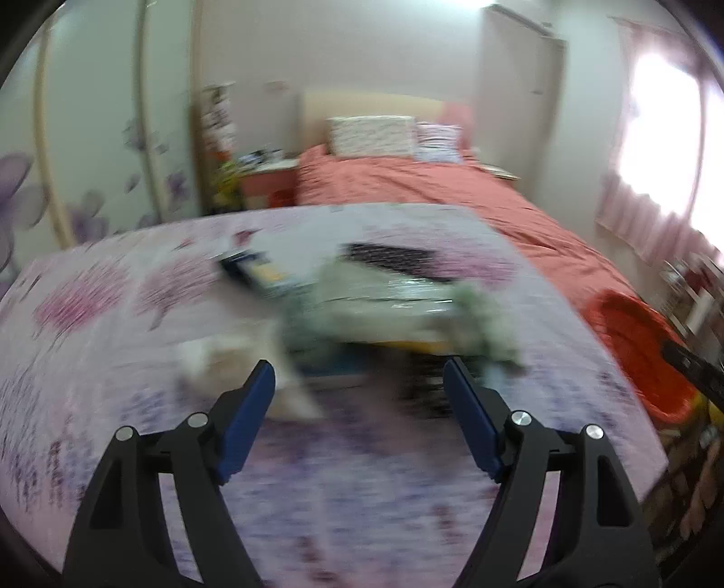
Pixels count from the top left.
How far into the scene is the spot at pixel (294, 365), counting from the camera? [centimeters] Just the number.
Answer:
19.2
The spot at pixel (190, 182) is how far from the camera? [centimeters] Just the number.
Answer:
170.9
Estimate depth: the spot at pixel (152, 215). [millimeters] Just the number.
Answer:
1218
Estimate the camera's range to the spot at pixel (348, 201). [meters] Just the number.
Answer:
1.194
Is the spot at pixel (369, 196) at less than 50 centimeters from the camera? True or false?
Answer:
false
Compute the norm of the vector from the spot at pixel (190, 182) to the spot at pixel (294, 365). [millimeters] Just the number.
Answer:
2167
